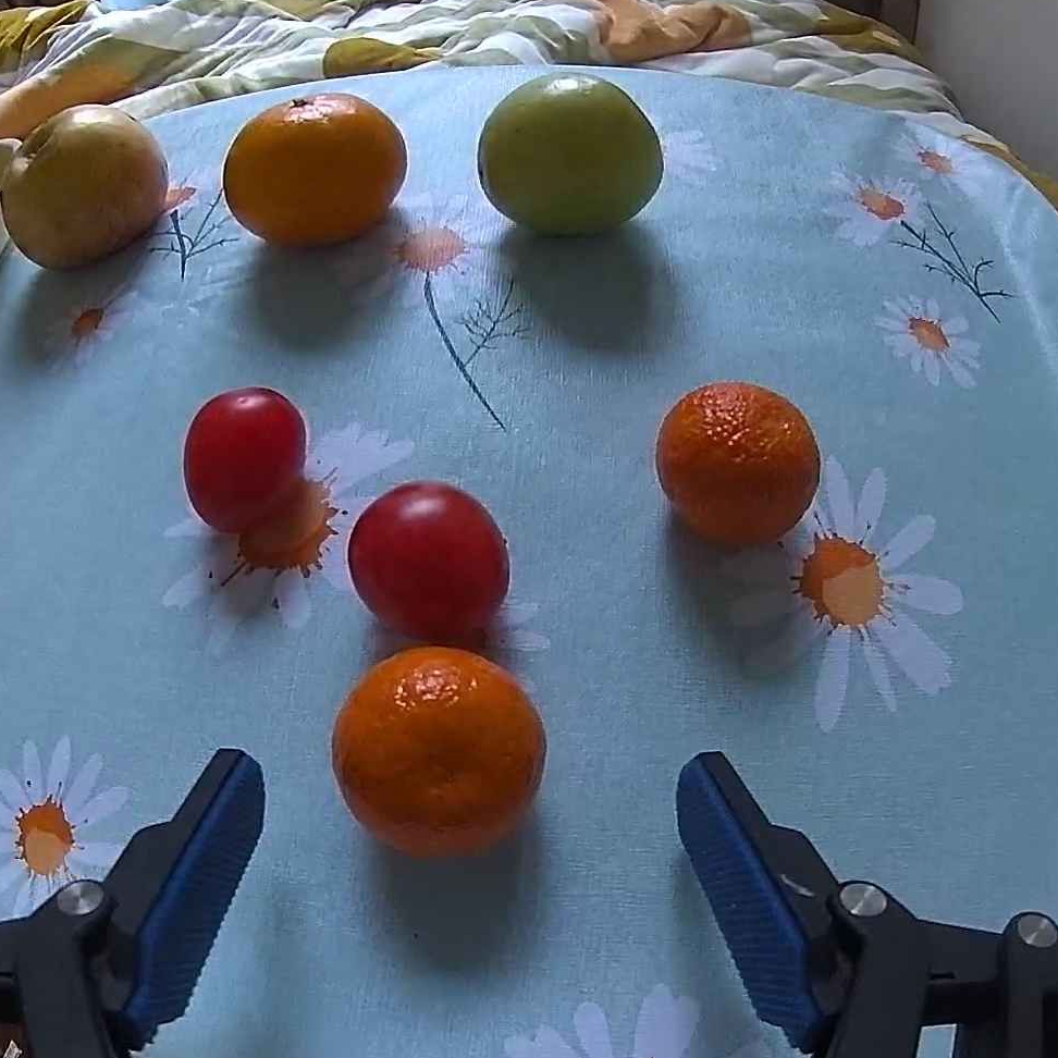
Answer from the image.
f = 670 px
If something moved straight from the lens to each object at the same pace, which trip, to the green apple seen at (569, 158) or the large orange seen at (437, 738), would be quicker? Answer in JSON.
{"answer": "the large orange"}
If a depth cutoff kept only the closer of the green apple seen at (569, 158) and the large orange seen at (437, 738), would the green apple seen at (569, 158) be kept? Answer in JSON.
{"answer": "no"}
